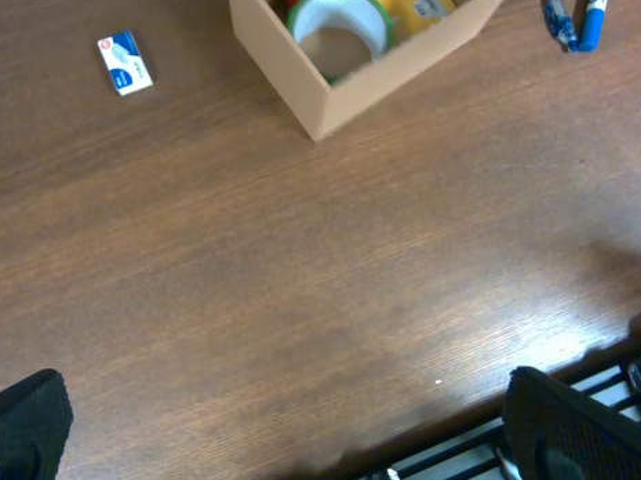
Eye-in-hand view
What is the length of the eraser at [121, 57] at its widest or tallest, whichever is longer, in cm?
About 5.5 cm
